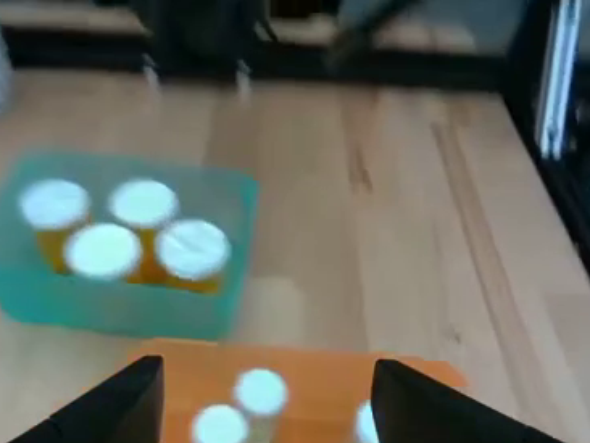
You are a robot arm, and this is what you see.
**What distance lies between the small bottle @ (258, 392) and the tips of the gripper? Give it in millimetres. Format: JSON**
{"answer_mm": 169}

